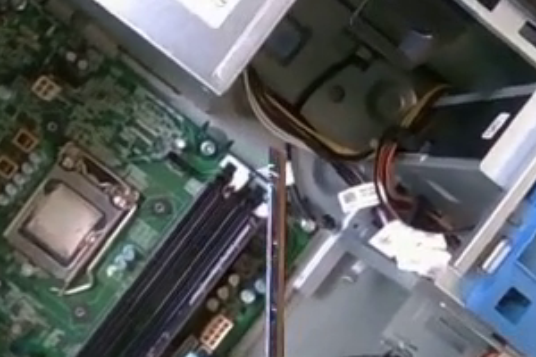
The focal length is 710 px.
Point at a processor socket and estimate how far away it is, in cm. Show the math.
Position in the image: (83, 204)
Edges: (38, 266), (106, 168)
Span in the image = sqrt((106 - 38)^2 + (266 - 168)^2) = 119 px
True span ≈ 6.7 cm
Depth = focal length * true span / span in the image = 710 * 6.7 / 119 = 40.0 cm
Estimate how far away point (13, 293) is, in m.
0.40
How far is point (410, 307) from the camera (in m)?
0.37
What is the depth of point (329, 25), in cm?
40.8
